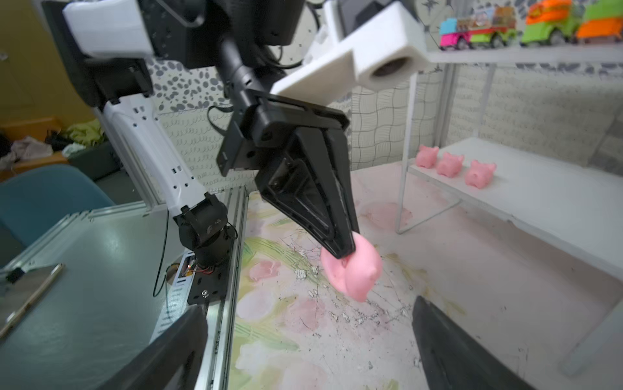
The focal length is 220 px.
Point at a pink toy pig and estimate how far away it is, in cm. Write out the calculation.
Pixel: (479, 176)
Opposite edges: (475, 186), (483, 163)
Apparent span = √((483 - 475)² + (186 - 163)²) = 24 px
Actual span ≈ 3.5 cm
Depth = focal length × actual span / apparent span = 220 × 3.5 / 24 = 32.1 cm
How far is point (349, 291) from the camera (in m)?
0.133
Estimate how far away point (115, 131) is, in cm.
35.6
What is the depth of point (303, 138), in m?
0.137
